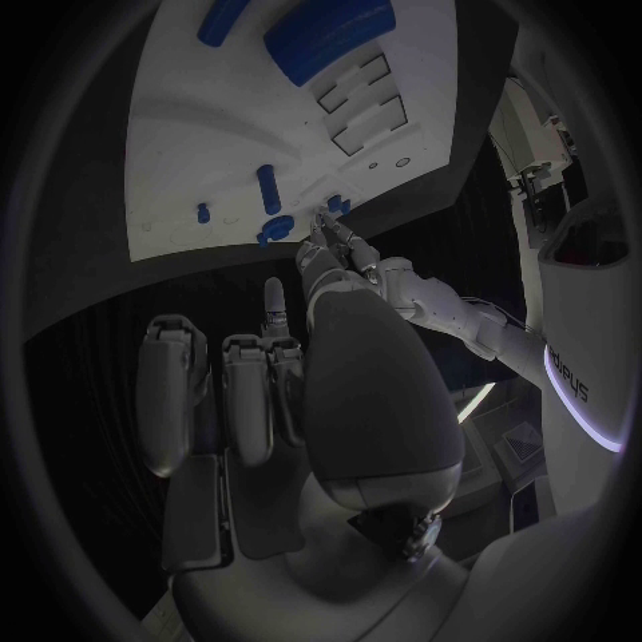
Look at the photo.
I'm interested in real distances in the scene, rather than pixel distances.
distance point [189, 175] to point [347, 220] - 39.9 cm.
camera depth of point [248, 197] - 18.6 cm.
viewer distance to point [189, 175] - 10.8 cm.
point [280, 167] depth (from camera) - 15.3 cm.
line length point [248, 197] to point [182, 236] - 11.2 cm.
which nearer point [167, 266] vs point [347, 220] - Point [167, 266].
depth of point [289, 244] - 47.8 cm.
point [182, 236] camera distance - 20.2 cm.
